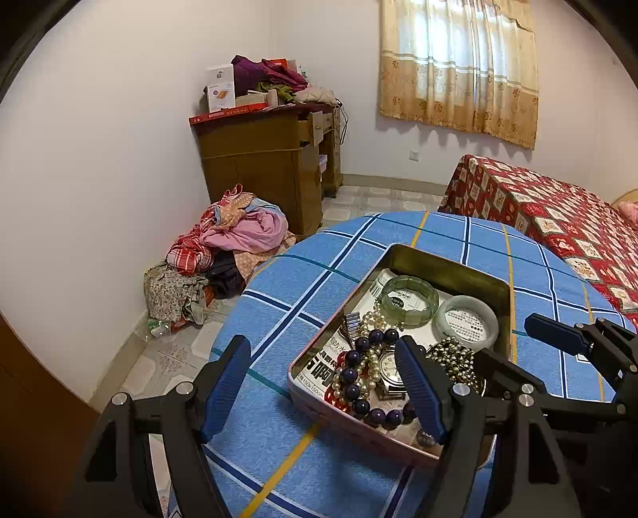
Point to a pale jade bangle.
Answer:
(471, 301)

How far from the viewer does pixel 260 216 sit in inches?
44.52

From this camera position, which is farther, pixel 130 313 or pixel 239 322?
pixel 130 313

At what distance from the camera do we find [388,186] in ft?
7.071

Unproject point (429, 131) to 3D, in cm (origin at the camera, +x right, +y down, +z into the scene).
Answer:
(93.7, -124.7, 172.4)

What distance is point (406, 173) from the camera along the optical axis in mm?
2051

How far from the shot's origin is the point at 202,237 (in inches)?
38.98

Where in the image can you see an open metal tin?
[451, 259]

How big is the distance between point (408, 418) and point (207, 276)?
108.1cm

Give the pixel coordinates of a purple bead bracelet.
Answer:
(351, 375)

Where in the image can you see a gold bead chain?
[455, 359]

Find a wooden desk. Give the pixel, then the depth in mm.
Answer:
(271, 167), 1097 mm

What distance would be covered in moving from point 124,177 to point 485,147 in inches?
101.21

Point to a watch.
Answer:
(389, 367)

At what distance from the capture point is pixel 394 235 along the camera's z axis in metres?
0.355

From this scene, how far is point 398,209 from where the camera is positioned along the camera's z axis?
1.823m

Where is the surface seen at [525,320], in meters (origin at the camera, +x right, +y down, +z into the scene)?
(0.155, 0.035, 0.136)

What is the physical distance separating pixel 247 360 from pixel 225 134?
1.256m

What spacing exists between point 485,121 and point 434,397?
226.0cm

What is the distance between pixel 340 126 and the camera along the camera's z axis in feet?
6.050

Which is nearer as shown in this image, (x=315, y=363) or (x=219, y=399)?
(x=219, y=399)

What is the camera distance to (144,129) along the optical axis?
700 millimetres

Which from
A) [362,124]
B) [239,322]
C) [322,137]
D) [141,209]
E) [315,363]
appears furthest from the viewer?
[362,124]
